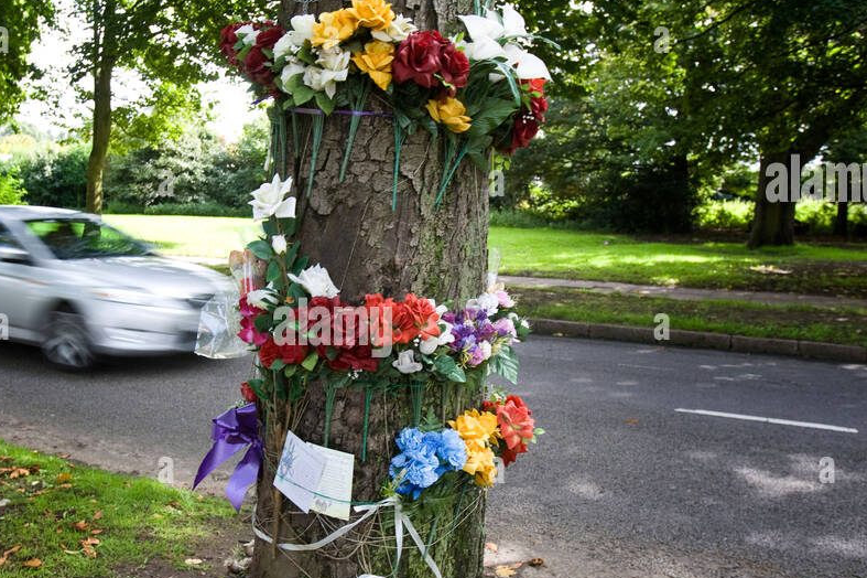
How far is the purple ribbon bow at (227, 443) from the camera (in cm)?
299.8
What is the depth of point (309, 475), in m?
2.658
